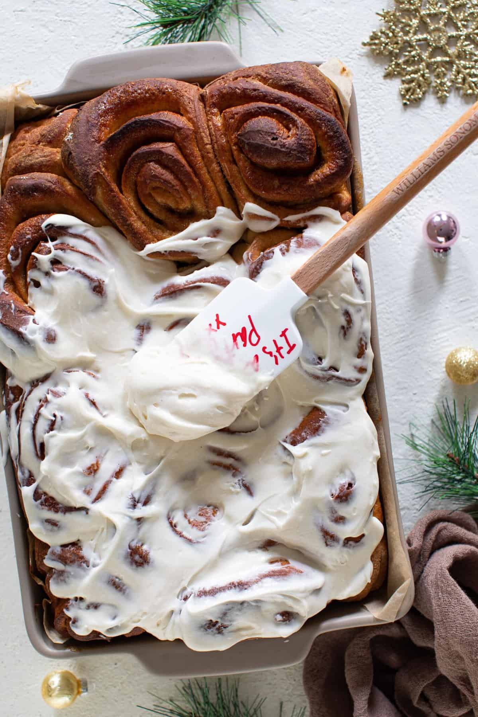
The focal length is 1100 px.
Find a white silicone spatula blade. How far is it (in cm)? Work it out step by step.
Location: (251, 326)
Opposite edges: (181, 335), (294, 322)
Size in pixels = √((294 − 181)² + (335 − 322)²) = 114 px
Actual size ≈ 6.5 cm
Depth = focal length × actual size / size in pixels = 1100 × 6.5 / 114 = 62.7 cm
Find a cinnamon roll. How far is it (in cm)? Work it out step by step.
Location: (147, 158)
Opposite edges: (104, 93), (185, 257)
Size in pixels = √((185 − 104)² + (257 − 93)²) = 183 px
Actual size ≈ 10.9 cm
Depth = focal length × actual size / size in pixels = 1100 × 10.9 / 183 = 65.5 cm
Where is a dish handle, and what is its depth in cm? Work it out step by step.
Location: (140, 68)
Opposite edges: (34, 95), (232, 51)
Size in pixels = √((232 − 34)² + (95 − 51)²) = 203 px
Actual size ≈ 12.5 cm
Depth = focal length × actual size / size in pixels = 1100 × 12.5 / 203 = 67.7 cm
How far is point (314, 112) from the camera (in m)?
0.639
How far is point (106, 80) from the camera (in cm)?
67.8
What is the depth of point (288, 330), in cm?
62.9
